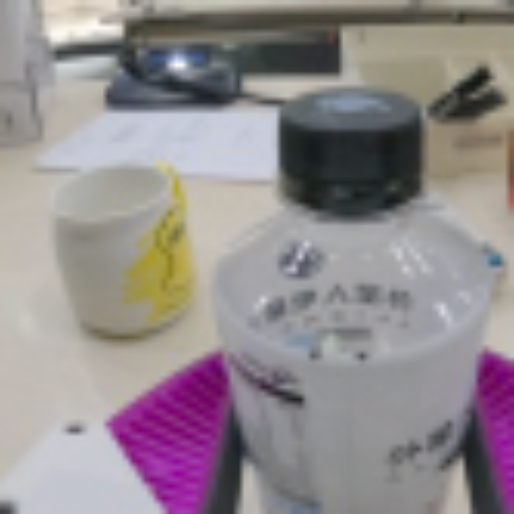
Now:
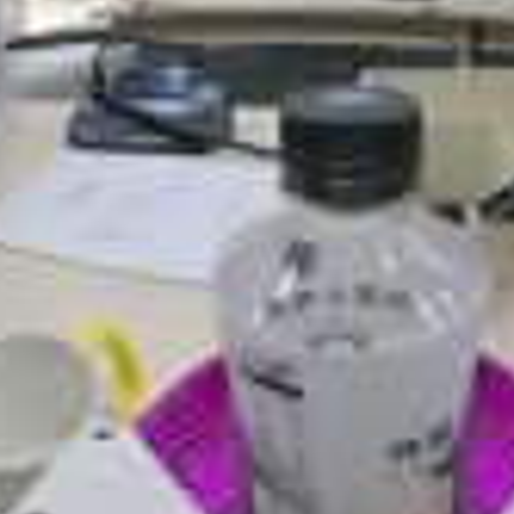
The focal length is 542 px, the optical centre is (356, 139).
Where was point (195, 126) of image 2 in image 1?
[212, 84]
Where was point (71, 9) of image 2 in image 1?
[72, 23]
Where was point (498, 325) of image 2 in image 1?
[447, 195]
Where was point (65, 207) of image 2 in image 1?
[111, 143]
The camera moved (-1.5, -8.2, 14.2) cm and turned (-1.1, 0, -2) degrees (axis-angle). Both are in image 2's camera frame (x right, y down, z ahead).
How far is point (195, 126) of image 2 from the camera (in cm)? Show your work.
In image 1: (212, 84)
Lens distortion: too large to triangulate
Depth ≈ 60.1 cm
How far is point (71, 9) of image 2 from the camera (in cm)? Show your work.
In image 1: (72, 23)
Lens distortion: too large to triangulate
Depth ≈ 463.8 cm
